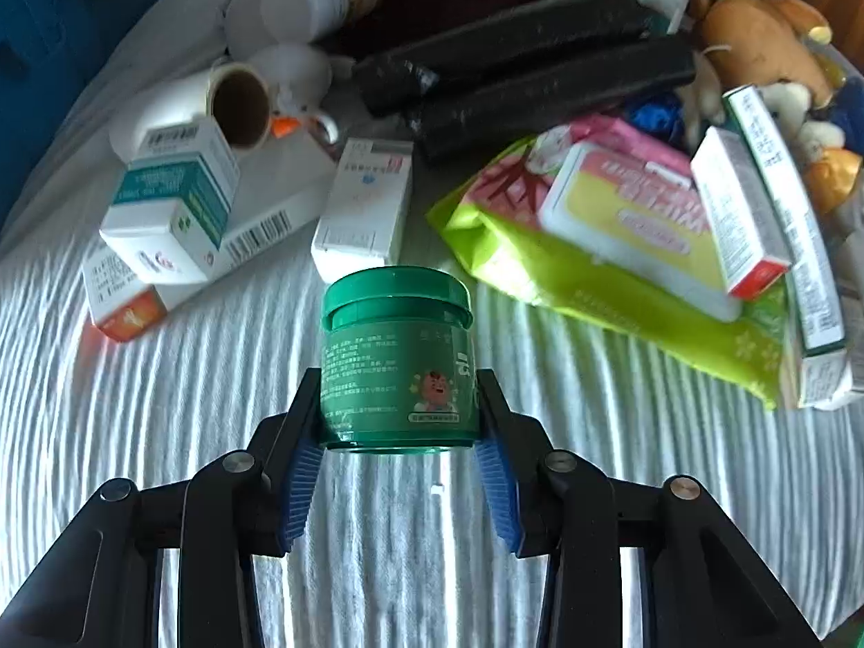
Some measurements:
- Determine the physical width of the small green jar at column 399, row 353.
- 3.6 cm.
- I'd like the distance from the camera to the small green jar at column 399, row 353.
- 9.4 cm.
